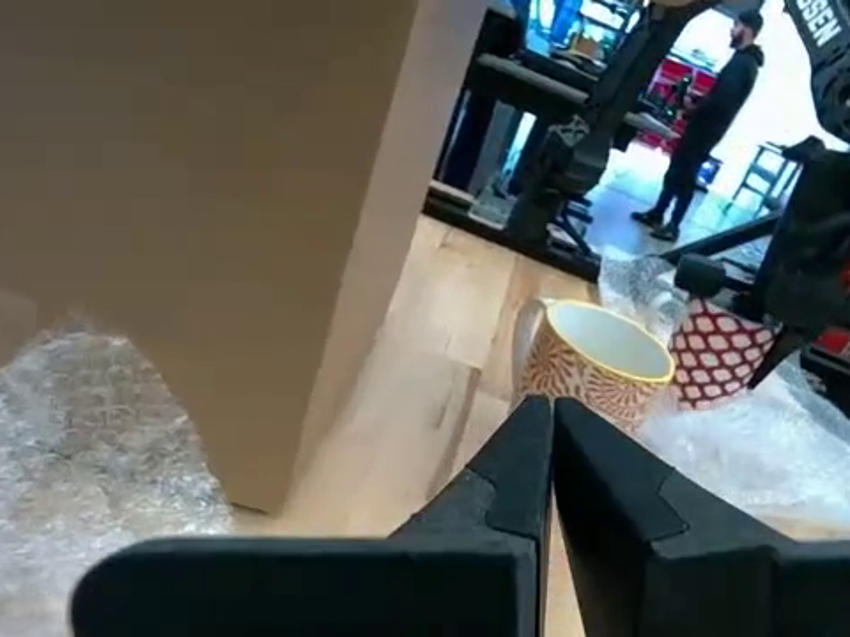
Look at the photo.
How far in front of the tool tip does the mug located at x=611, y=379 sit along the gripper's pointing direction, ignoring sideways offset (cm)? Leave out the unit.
18.2
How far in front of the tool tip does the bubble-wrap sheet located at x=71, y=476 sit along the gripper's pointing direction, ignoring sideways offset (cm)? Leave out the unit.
6.8
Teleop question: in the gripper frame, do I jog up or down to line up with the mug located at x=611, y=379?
down
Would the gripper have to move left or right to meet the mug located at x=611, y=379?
right
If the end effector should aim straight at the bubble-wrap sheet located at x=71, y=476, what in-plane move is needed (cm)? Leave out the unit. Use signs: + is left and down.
15.9, 6.0
